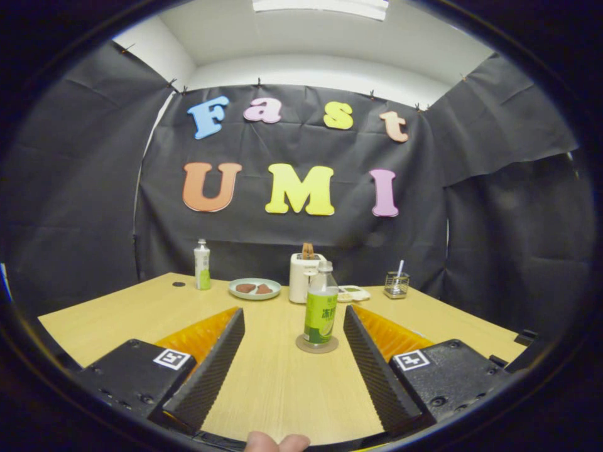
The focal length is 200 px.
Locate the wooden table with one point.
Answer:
(267, 389)

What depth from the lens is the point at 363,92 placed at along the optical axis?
3.632ft

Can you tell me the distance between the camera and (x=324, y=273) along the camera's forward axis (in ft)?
1.220

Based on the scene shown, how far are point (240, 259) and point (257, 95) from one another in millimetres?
1143

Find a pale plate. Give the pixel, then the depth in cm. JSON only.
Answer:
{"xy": [254, 289], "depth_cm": 72.1}

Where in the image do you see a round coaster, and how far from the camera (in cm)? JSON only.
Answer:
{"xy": [316, 344], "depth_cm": 34.2}

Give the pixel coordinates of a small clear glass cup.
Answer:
[396, 284]

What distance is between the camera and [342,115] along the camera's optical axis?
1.045 m

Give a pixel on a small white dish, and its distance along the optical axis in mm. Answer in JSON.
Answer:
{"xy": [354, 292], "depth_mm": 702}

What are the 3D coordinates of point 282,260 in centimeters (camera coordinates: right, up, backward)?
(-8.5, -18.0, -91.8)

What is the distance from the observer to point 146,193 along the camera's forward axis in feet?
2.597

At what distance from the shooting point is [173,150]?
878mm

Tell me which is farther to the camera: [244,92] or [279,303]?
[244,92]

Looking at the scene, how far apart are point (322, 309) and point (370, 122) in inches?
48.70

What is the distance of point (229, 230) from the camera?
0.903 metres

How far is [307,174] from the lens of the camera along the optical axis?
39.33 inches

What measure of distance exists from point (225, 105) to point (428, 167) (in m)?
1.362

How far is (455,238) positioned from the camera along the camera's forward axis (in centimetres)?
97.8

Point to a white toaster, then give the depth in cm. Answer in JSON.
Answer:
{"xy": [304, 276], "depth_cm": 61.2}

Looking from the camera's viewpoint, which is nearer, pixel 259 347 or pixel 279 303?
pixel 259 347

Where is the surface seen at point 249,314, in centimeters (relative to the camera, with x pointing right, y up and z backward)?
(-14.2, -28.1, -49.5)

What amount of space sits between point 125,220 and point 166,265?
13.49 inches

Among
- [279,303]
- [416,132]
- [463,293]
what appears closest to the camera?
[279,303]
